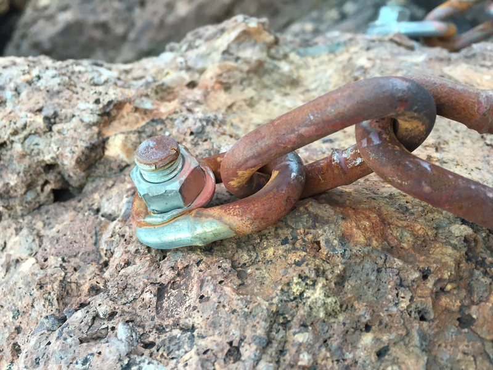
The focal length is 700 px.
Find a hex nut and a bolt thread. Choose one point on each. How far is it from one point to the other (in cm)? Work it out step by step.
Hex nut: pixel (172, 186), depth ≈ 21.4 cm
Bolt thread: pixel (161, 171), depth ≈ 21.3 cm
Offset across the image ≈ 0.6 cm
Depth offset = 21.4 - 21.3 = 0.1 cm
Straight-line distance = √(offset across the image² + depth offset²) = √(0.6² + 0.1²) = 0.6 cm
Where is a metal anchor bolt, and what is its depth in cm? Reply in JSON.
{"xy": [171, 177], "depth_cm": 21.4}
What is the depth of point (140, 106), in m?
0.278
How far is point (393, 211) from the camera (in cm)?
22.4
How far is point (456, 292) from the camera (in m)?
0.206
